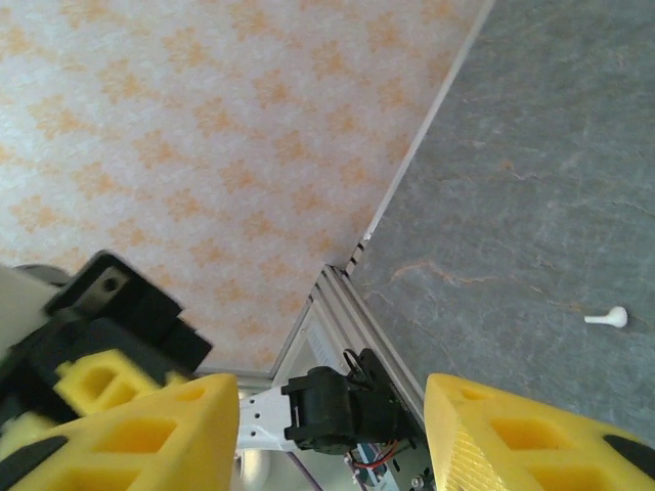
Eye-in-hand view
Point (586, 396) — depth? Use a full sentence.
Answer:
Measured from the camera, point (586, 396) is 333 mm away.
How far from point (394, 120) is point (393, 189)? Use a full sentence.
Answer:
The segment joining point (393, 189) and point (394, 120) has a length of 122 mm.
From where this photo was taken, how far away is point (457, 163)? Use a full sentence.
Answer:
Point (457, 163) lies at roughly 529 mm from the camera.
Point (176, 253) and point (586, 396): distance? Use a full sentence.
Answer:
As the crow flies, point (176, 253) to point (586, 396) is 580 mm.
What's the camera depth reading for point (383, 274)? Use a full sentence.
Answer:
From the lens, point (383, 274) is about 608 mm away.
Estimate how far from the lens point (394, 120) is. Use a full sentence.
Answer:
The scene depth at point (394, 120) is 674 mm.
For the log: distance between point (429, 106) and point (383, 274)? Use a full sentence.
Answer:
The actual distance between point (429, 106) and point (383, 274) is close to 304 mm.
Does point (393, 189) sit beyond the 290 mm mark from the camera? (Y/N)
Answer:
Y
